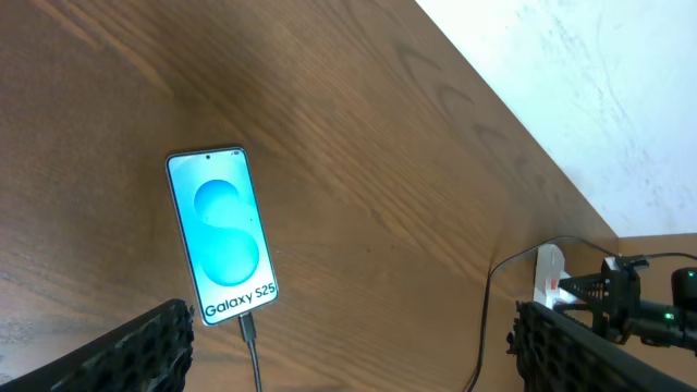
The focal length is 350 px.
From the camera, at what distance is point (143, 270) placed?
273mm

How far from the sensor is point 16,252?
231 millimetres

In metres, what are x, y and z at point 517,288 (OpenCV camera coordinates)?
(0.289, 0.159, 0.613)

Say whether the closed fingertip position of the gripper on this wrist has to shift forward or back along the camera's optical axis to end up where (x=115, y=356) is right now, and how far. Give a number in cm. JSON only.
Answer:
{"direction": "back", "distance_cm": 2.8}

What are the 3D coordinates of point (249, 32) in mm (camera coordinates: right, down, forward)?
(-103, -167, 358)

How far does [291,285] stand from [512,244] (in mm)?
436

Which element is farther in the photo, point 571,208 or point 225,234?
point 571,208

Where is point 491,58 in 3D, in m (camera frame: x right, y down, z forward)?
(0.235, -0.232, 0.591)

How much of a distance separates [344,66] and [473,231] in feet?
1.032

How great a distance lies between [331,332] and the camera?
0.371 meters

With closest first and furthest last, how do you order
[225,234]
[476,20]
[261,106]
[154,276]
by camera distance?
[154,276], [225,234], [261,106], [476,20]

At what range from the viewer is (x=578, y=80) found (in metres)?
0.579

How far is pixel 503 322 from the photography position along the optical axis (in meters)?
0.572

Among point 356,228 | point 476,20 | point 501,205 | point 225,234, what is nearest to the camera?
point 225,234

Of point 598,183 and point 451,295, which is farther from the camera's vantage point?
point 598,183

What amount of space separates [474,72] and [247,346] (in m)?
0.555

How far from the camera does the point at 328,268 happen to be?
37.8 cm

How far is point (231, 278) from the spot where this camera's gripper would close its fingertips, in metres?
0.240

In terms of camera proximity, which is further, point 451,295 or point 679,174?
point 679,174

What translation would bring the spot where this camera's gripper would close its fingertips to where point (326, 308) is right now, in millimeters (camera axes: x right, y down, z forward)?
(-25, 83, 275)

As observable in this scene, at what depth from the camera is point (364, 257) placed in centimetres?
41.1

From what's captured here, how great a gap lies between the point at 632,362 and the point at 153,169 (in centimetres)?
31.3

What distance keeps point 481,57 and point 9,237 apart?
63.2 cm

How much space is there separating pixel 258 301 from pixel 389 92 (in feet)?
1.020

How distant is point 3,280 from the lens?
226 mm

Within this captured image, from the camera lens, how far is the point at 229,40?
1.123ft

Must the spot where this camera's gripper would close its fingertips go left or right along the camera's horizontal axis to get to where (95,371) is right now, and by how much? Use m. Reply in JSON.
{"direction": "left", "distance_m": 0.045}
